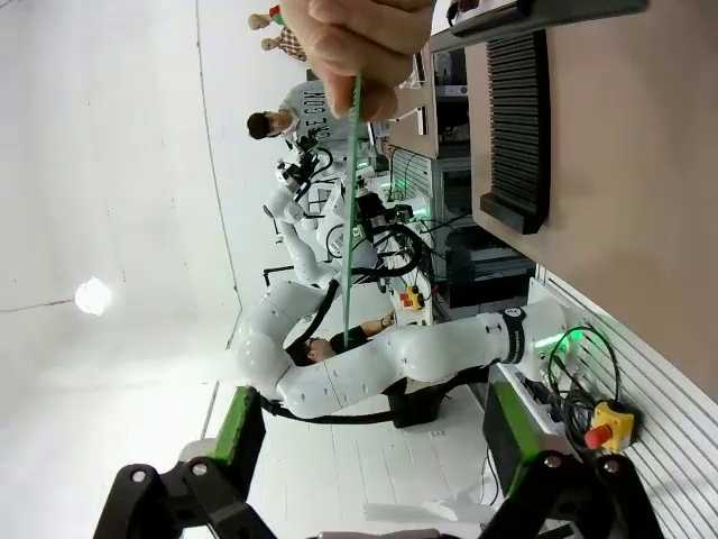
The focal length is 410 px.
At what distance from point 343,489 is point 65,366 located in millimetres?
4051

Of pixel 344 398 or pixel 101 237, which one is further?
pixel 101 237

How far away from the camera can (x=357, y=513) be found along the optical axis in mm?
2492

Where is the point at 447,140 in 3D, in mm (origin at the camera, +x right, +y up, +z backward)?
(384, 607, -1696)

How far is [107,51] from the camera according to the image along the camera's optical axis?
3.770 metres

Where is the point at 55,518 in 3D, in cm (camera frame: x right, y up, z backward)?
(-252.7, -199.0, -220.1)

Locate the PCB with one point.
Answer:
[351,202]

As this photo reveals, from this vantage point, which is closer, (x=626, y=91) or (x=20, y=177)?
(x=626, y=91)

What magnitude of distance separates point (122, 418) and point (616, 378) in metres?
4.214

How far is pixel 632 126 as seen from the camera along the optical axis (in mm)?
379

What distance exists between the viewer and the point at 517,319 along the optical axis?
83.2 centimetres

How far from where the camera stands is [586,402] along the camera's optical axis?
0.726 m

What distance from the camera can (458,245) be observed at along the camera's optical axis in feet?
6.765

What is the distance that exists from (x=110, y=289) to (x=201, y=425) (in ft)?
9.412

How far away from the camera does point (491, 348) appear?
82.4 cm

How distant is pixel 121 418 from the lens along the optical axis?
135.47 inches

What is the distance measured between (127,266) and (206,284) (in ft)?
3.896

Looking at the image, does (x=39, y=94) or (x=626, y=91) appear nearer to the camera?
(x=626, y=91)
